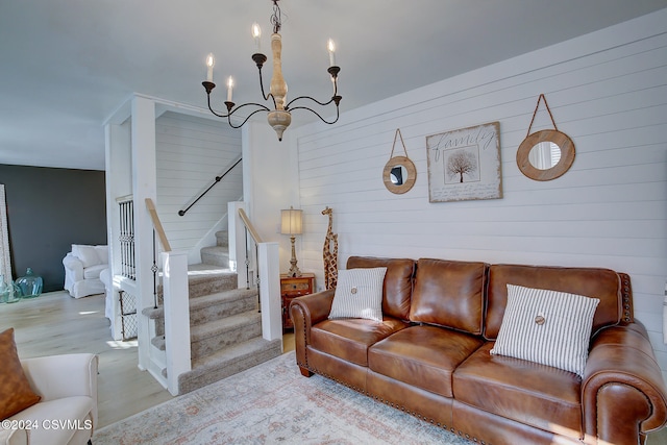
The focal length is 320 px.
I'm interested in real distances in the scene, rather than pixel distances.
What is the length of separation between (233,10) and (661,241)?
303 cm

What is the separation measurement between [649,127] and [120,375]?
4620 mm

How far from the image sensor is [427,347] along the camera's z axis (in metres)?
2.14

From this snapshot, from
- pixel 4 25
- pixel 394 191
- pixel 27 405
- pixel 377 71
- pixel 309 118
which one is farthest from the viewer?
pixel 309 118

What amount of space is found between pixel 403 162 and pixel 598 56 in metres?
1.63

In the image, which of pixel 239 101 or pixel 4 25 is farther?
pixel 239 101

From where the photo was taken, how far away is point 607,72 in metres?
2.21

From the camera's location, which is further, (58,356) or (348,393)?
(348,393)

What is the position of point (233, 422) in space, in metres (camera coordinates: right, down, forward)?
(-0.68, 1.37, 2.18)

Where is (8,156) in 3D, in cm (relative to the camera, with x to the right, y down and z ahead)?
(-577, -117, 567)

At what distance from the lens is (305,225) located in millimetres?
4305

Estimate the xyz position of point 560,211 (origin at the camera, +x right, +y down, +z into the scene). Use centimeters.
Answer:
(170, -9, 239)

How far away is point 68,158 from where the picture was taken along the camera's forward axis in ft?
19.9

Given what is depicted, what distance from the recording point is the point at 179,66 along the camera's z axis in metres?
2.54

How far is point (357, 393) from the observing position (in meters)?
2.51

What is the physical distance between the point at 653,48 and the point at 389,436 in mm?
3005

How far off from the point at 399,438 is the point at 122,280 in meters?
3.30

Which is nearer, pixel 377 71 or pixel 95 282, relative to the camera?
pixel 377 71

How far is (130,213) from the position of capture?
348 centimetres

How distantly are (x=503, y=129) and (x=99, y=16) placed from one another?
2932 millimetres

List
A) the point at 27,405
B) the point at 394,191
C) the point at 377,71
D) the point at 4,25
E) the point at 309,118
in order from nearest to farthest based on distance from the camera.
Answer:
the point at 27,405
the point at 4,25
the point at 377,71
the point at 394,191
the point at 309,118

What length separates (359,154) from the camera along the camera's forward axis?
12.0 feet

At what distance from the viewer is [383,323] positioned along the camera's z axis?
2.67 metres
